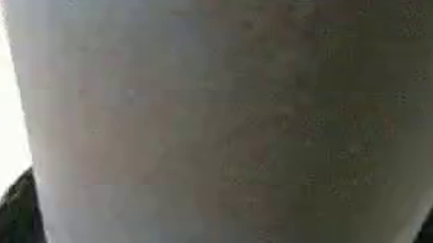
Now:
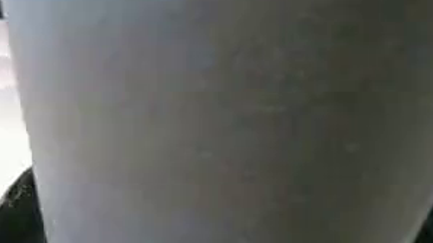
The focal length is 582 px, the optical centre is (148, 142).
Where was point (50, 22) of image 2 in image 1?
on the gripper
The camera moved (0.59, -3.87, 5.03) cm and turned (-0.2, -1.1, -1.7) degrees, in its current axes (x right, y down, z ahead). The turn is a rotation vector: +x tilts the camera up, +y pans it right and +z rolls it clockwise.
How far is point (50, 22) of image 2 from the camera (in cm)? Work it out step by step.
In image 1: it moves with the camera, so can't triangulate
Depth ≈ 4.8 cm
